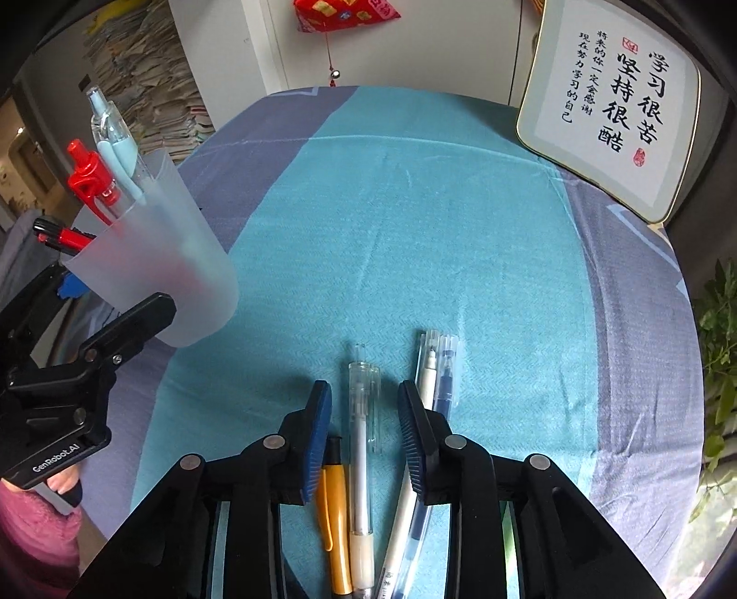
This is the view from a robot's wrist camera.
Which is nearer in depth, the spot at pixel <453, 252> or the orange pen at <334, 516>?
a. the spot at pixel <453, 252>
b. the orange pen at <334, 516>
b.
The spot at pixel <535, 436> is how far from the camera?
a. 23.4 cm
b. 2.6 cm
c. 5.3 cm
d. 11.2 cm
d.
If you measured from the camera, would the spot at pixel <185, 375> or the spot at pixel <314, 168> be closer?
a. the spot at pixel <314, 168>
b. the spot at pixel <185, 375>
b.
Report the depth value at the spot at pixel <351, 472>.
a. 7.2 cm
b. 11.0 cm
b.
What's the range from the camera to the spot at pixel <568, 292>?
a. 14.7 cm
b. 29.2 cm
a.
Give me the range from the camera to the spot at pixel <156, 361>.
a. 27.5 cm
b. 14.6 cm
b.
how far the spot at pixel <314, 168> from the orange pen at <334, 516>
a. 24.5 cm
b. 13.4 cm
a.
